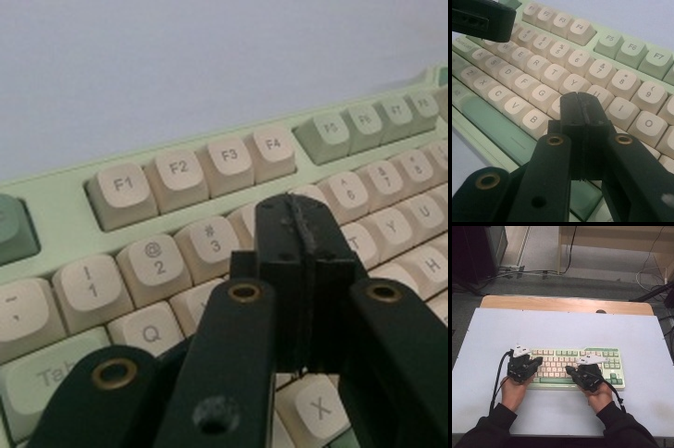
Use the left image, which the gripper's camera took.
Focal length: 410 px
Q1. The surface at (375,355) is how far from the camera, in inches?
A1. 2.4 in.

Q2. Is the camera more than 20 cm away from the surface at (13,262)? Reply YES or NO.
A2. NO.

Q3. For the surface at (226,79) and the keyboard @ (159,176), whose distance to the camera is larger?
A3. The surface at (226,79).

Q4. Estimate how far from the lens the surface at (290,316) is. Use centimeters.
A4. 7.7 cm.

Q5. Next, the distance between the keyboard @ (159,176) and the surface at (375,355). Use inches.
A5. 3.5 in.

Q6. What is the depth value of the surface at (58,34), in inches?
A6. 8.6 in.

